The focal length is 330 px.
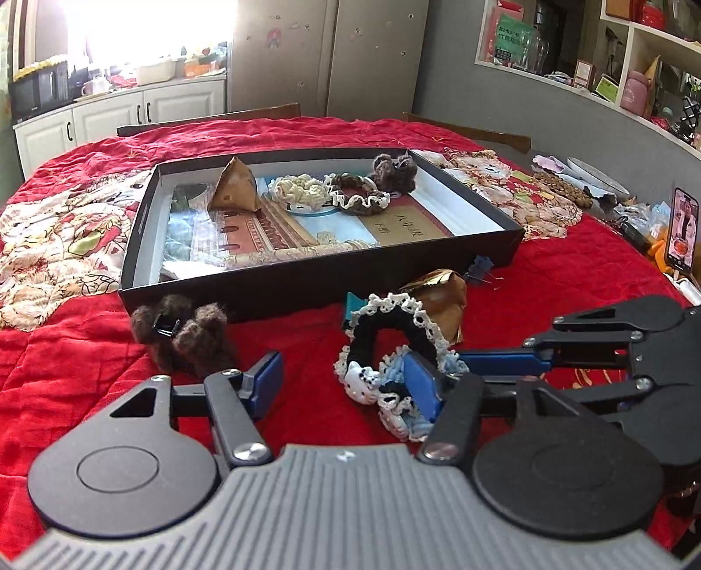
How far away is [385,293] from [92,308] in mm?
218

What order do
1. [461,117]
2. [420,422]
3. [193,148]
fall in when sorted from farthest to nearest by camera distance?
[461,117] → [193,148] → [420,422]

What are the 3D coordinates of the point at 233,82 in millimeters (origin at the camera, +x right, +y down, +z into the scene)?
(-480, -829, 1142)

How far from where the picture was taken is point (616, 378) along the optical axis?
0.180 metres

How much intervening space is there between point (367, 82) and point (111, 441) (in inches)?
63.59

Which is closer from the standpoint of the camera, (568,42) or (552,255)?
(552,255)

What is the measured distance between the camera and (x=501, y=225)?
0.289m

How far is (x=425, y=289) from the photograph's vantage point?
8.08 inches

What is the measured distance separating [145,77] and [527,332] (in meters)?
1.959

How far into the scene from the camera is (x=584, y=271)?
0.981 ft

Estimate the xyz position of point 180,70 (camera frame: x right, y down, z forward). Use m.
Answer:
(-0.947, -1.182, 1.400)

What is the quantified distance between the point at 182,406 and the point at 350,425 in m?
0.092

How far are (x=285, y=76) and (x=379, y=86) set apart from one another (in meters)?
0.458

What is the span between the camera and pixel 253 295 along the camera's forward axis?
0.613 feet

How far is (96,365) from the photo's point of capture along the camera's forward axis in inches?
5.92

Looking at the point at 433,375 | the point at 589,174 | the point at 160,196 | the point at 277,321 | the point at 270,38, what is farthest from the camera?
the point at 270,38

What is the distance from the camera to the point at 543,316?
0.232 m

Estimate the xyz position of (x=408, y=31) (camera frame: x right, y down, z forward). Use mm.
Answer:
(298, -1191, 1220)

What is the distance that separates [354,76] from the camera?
1.301 metres

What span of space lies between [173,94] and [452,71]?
1401 mm

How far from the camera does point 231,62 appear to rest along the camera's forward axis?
3.541ft

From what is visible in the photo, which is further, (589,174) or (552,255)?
(589,174)

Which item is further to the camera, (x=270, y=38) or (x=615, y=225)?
(x=270, y=38)
